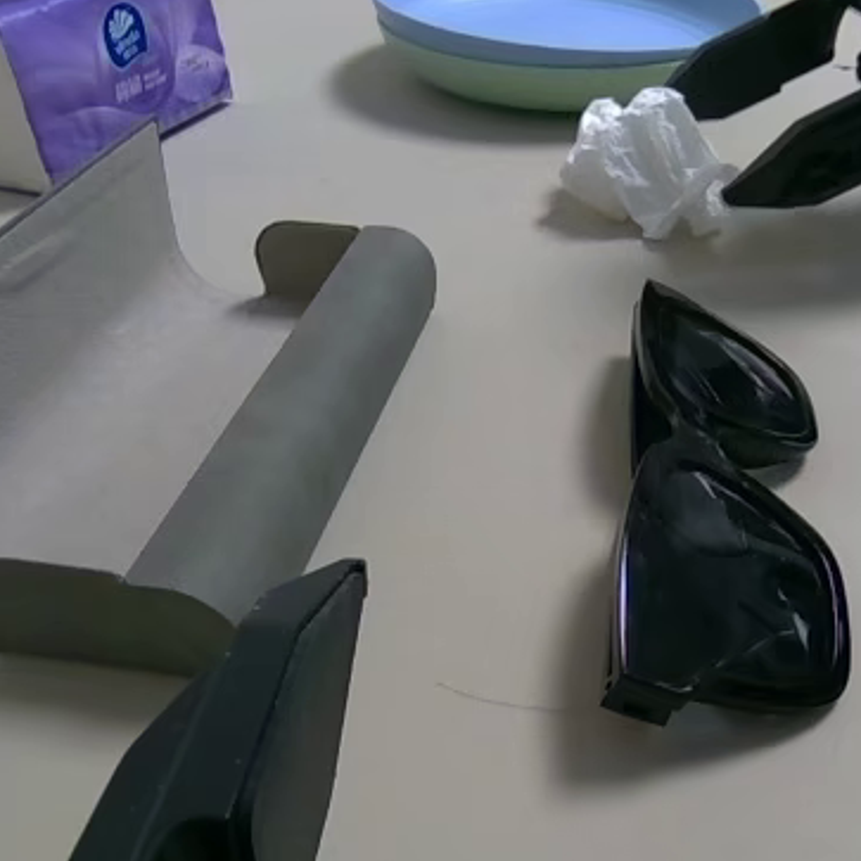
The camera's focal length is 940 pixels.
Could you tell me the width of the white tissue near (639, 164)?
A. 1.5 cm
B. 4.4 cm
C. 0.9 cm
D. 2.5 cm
B
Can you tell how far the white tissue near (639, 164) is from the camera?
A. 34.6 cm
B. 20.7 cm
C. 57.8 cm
A
